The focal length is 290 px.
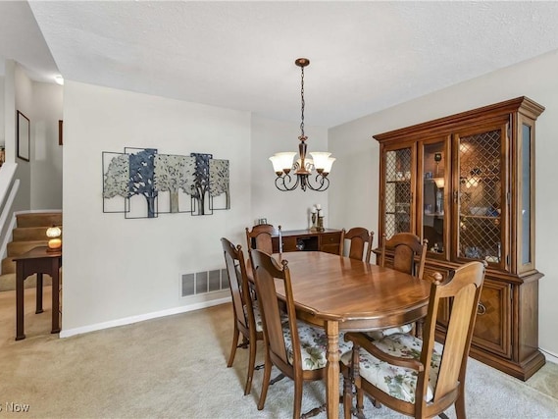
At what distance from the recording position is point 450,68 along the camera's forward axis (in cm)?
257

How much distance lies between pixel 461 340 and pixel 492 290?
4.28 ft

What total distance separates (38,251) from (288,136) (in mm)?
3393

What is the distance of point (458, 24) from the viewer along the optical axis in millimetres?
1920

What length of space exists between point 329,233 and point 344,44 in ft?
8.38

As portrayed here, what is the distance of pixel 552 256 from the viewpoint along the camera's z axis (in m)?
2.27

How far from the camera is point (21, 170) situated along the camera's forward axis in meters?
4.90

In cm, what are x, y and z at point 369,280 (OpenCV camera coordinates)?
(63, 49, 204)

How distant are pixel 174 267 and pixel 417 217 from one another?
2787 millimetres

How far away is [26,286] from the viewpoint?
4.41m

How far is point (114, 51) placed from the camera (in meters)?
2.38

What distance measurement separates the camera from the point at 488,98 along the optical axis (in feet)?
8.78

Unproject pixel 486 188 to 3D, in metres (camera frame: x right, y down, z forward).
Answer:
(1.76, -0.17, 2.43)

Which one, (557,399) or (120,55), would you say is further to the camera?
(120,55)

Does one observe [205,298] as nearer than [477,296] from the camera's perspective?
No

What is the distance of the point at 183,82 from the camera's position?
2974 mm

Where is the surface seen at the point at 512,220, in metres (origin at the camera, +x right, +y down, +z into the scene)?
(1.80, 0.08, 2.20)

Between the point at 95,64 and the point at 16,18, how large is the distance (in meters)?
1.34

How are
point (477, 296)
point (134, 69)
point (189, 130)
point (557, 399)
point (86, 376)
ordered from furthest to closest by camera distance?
point (189, 130) > point (134, 69) > point (86, 376) > point (557, 399) > point (477, 296)

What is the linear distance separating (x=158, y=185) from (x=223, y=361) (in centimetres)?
200

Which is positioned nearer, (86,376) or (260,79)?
(86,376)

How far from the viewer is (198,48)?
2.29 meters

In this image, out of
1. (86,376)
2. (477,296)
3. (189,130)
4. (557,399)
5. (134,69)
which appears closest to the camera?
(477,296)
